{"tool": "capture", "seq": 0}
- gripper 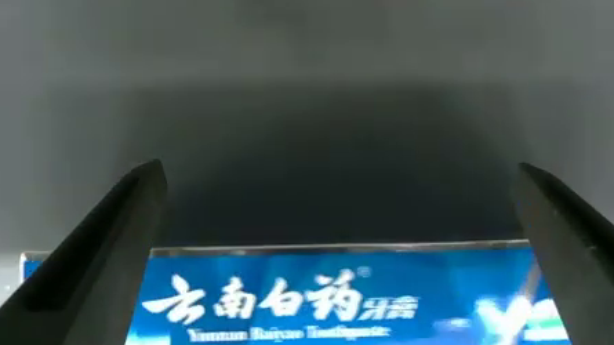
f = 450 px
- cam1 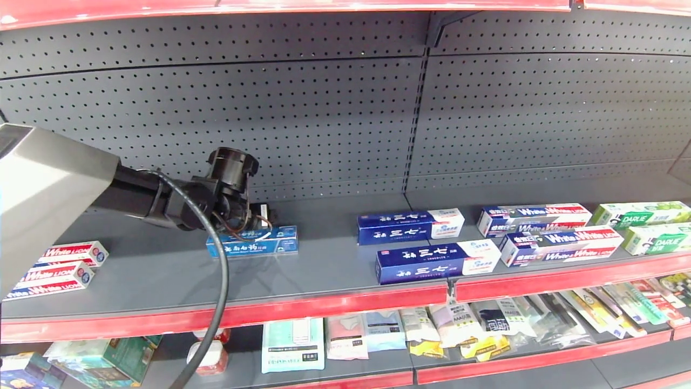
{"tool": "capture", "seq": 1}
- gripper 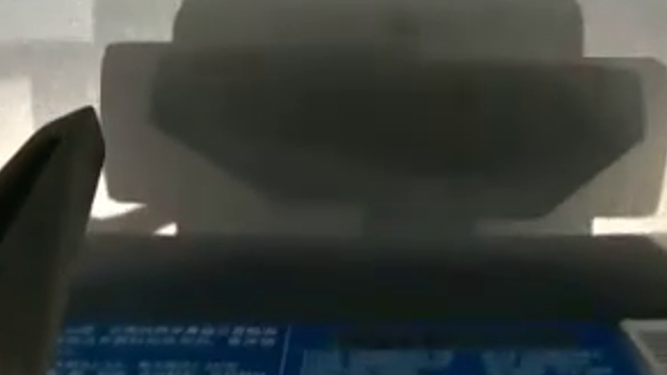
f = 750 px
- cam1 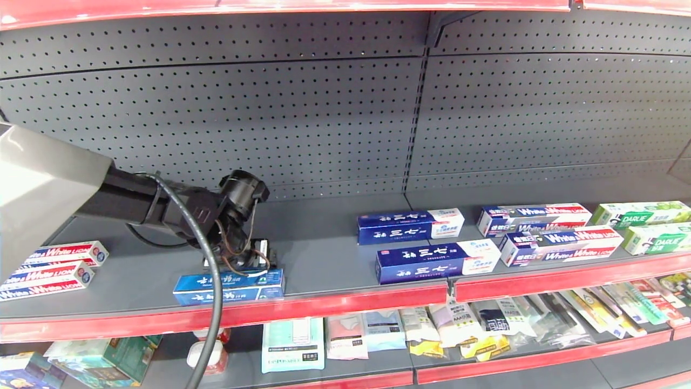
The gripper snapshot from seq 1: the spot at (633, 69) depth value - 14cm.
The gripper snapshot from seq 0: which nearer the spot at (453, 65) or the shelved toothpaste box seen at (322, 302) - The shelved toothpaste box seen at (322, 302).
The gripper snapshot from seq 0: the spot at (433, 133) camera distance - 19cm.
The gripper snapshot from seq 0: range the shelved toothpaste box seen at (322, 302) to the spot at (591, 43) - 16cm.
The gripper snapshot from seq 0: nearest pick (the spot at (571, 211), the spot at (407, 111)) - The spot at (571, 211).
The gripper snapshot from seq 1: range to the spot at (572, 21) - 14cm.
